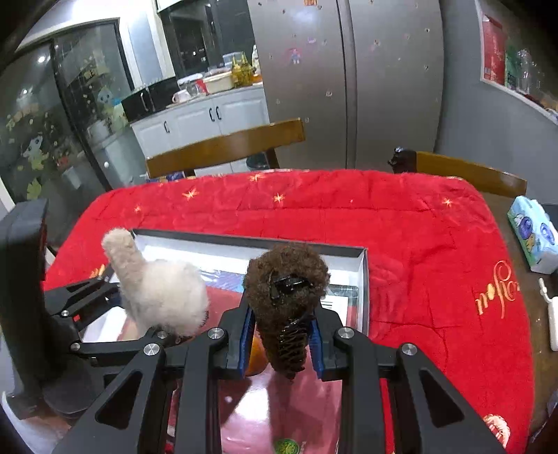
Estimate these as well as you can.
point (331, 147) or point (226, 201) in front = Point (226, 201)
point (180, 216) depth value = 0.33 metres
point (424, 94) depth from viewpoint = 0.68 metres
